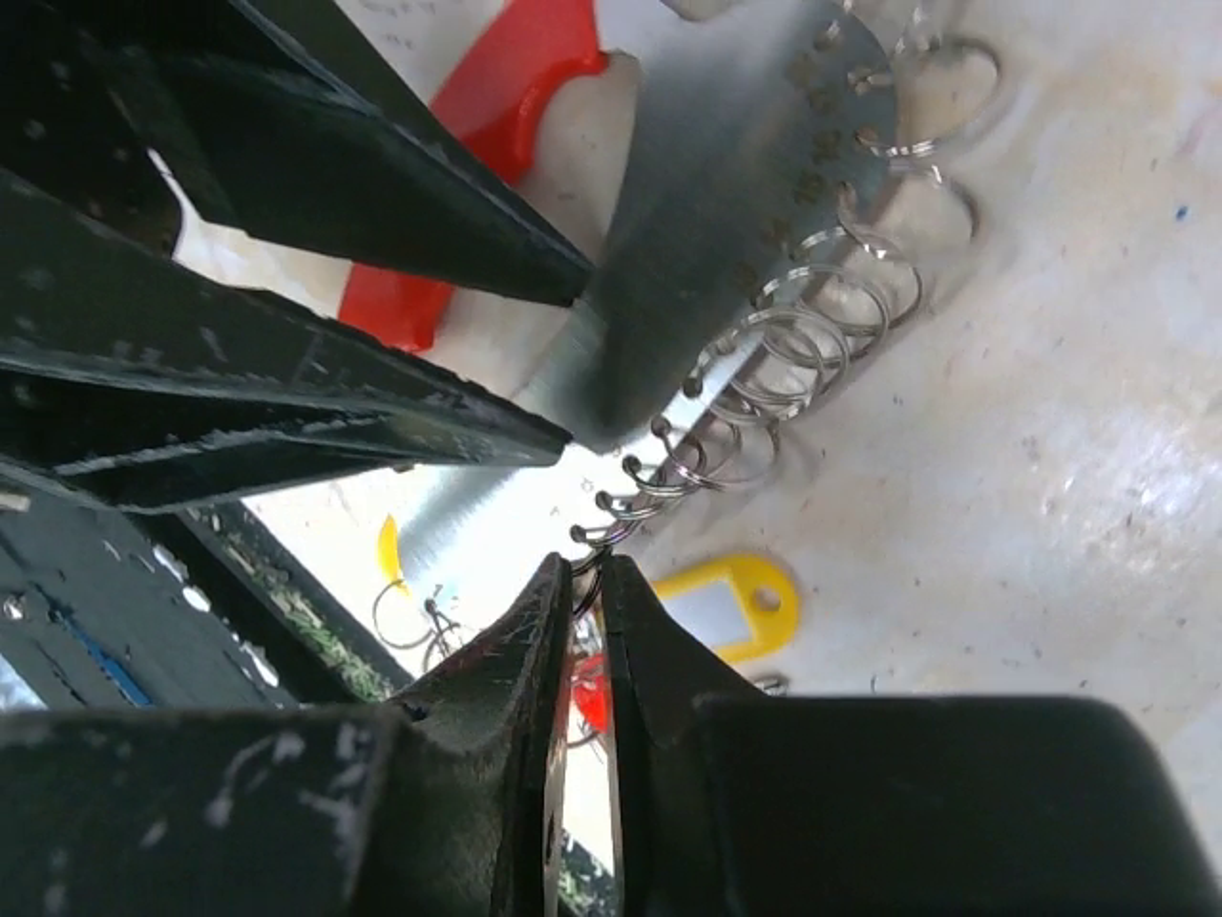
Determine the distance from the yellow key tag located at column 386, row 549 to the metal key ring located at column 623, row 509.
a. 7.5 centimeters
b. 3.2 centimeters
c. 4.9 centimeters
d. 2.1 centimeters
a
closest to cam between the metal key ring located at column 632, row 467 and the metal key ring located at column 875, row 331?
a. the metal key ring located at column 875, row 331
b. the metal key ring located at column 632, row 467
a
